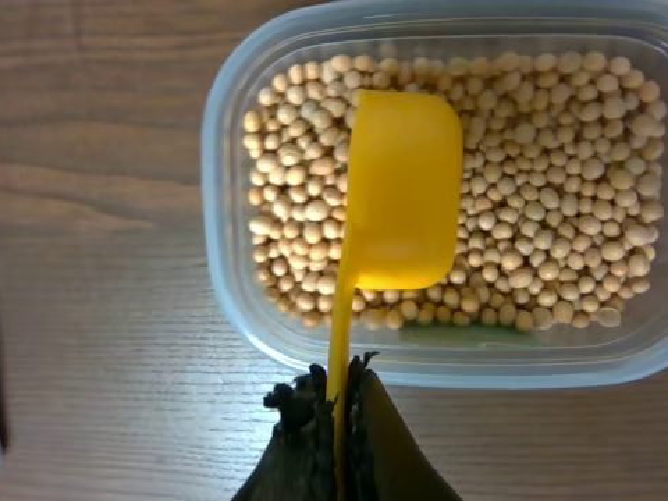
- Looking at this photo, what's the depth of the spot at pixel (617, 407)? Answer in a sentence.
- From the lens, the spot at pixel (617, 407) is about 21.9 centimetres away.
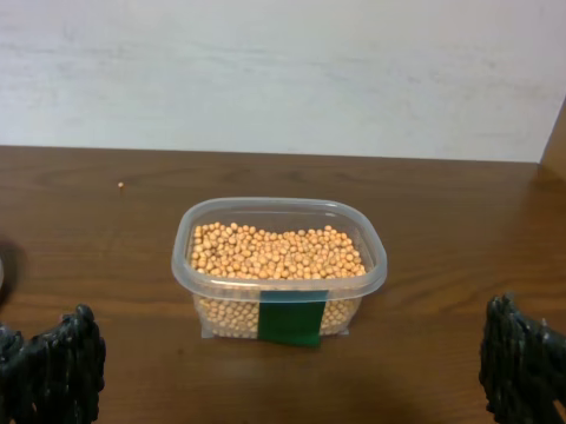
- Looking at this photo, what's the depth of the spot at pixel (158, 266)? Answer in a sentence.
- From the lens, the spot at pixel (158, 266) is about 36.5 centimetres away.
